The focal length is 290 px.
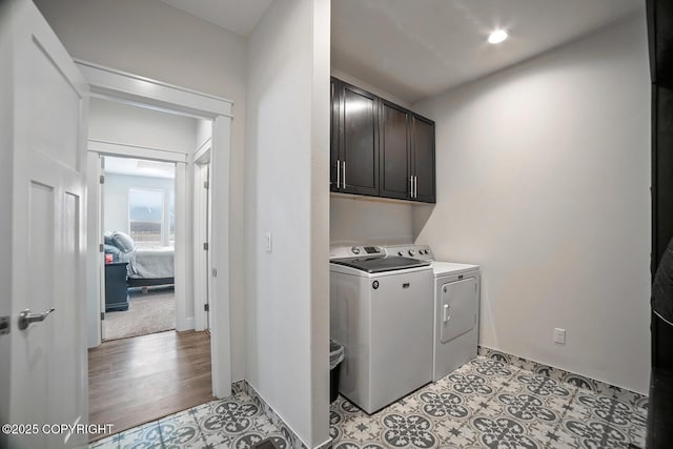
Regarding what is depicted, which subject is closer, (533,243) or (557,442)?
(557,442)

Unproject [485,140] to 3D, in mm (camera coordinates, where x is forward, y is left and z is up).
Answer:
(2576, -1335, 755)

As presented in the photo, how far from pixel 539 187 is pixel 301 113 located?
1977mm

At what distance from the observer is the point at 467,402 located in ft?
6.25

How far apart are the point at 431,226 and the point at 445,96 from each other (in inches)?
51.8

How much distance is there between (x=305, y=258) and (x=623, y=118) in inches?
89.8

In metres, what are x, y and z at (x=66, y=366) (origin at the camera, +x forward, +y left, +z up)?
(1.35, 1.27, -0.67)

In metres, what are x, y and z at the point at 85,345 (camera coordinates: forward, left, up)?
(1.54, 1.34, -0.65)

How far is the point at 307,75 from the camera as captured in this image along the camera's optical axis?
56.2 inches

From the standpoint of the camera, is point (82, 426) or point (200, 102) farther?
point (200, 102)

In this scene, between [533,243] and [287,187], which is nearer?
[287,187]

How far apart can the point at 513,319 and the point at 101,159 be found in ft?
13.9

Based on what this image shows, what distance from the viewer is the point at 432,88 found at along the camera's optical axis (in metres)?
2.82

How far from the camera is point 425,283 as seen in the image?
2078mm

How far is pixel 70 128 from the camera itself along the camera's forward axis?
1.40 metres

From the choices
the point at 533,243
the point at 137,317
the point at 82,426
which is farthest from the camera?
the point at 137,317

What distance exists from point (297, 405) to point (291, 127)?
147cm

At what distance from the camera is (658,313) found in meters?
0.81

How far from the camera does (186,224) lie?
11.1 feet

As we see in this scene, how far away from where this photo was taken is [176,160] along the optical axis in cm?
326

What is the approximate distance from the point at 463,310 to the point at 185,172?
128 inches

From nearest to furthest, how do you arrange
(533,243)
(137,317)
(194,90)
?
(194,90)
(533,243)
(137,317)

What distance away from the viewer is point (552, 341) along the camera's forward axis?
2.21 m
